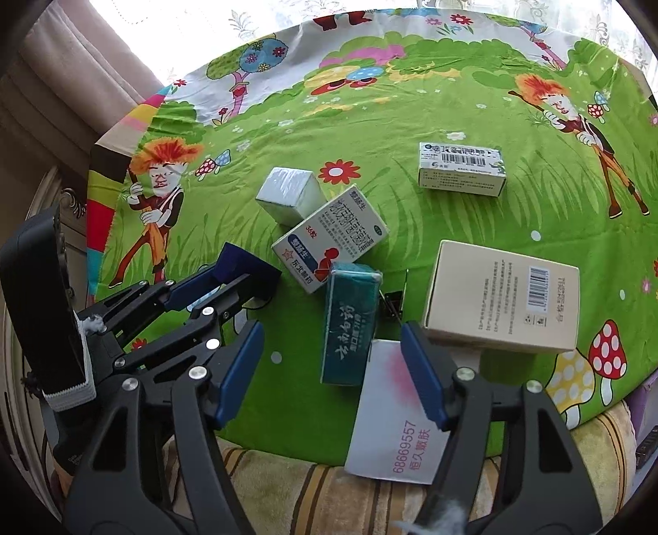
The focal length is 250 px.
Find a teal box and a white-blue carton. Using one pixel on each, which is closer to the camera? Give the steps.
Teal box: at (350, 325), depth ≈ 13.3 cm
White-blue carton: at (329, 243), depth ≈ 16.0 cm
Depths: 13.3 < 16.0
Closer to the camera: teal box
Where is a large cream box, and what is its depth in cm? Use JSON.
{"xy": [502, 296], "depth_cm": 11.1}
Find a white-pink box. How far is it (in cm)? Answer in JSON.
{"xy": [395, 416], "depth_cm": 11.7}
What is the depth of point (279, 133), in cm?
28.6
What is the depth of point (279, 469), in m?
0.13
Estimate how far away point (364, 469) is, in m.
0.11
